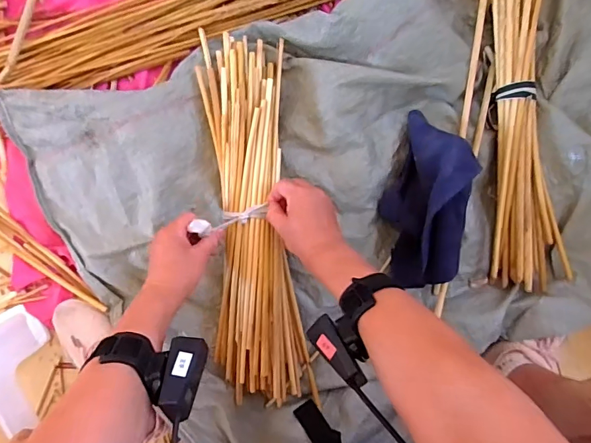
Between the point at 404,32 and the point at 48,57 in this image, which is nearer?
the point at 404,32

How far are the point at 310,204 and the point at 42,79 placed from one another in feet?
1.368

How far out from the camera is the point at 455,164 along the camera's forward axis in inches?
19.61

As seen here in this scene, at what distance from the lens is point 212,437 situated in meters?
0.536

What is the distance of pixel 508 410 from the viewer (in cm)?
24.0

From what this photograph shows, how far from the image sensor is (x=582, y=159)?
0.538m

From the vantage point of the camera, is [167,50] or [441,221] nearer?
[441,221]

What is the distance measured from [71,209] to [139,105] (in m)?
0.172

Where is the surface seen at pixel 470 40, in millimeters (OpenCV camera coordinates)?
(244, -253, 564)

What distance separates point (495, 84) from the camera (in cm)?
55.5

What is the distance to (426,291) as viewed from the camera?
588 millimetres

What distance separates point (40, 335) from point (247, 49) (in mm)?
511

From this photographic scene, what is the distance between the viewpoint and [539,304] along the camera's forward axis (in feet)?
1.761

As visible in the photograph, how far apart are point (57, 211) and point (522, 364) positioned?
659 mm

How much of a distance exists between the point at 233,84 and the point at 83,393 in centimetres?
39.0

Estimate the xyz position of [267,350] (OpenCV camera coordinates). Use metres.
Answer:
(-0.037, 0.170, 0.545)

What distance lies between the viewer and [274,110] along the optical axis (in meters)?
0.546

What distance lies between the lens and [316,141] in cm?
57.4

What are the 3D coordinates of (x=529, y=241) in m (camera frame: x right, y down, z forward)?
(0.320, 0.028, 0.549)

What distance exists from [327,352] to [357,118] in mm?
321
